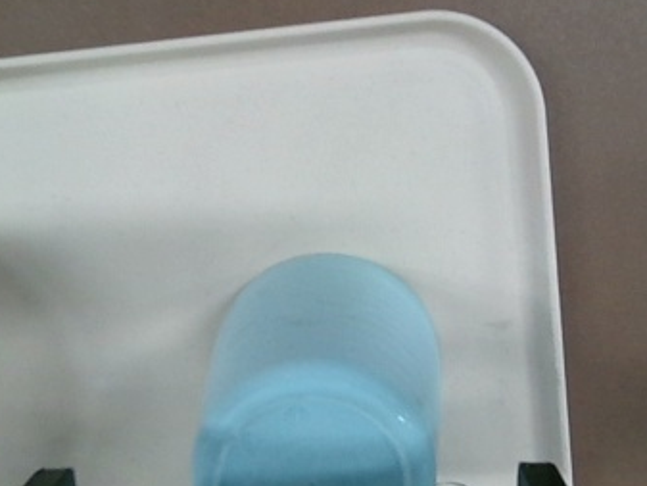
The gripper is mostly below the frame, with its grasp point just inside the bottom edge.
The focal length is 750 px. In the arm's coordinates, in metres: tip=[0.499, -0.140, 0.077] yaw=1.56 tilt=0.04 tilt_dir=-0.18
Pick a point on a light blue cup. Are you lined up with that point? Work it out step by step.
Light blue cup: pixel (313, 463)
Spot straight below the gripper: (301, 480)
Offset right in the picture ≈ 0.003 m
Offset up in the picture ≈ 0.006 m
Picture right, in the arm's axes = (cos(yaw), sin(yaw)) = (cos(1.56), sin(1.56)) = (0.011, 1.000)
Picture up, in the arm's axes = (-sin(yaw), cos(yaw)) = (-1.000, 0.011)
Move = offset right · picture right + offset up · picture up = 0.003 · (0.011, 1.000) + 0.006 · (-1.000, 0.011) = (-0.006, 0.003) m
Target = tip + move = (0.499, -0.140) + (-0.006, 0.003) = (0.493, -0.137) m
Distance to move = √((-0.006)² + 0.003²) = 0.007 m
Lined up (within 0.02 m)? 0.007 < 0.02, so yes
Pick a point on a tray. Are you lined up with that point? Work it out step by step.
Tray: pixel (75, 208)
Spot straight below the gripper: (301, 480)
Offset right in the picture ≈ -0.078 m
Offset up in the picture ≈ 0.050 m
Picture right, in the arm's axes = (cos(yaw), sin(yaw)) = (cos(1.56), sin(1.56)) = (0.011, 1.000)
Picture up, in the arm's axes = (-sin(yaw), cos(yaw)) = (-1.000, 0.011)
Move = offset right · picture right + offset up · picture up = -0.078 · (0.011, 1.000) + 0.050 · (-1.000, 0.011) = (-0.051, -0.077) m
Target = tip + move = (0.499, -0.140) + (-0.051, -0.077) = (0.448, -0.217) m
Distance to move = √((-0.051)² + (-0.077)²) = 0.092 m
Lined up (within 0.02 m)? 0.092 ≥ 0.02, so no
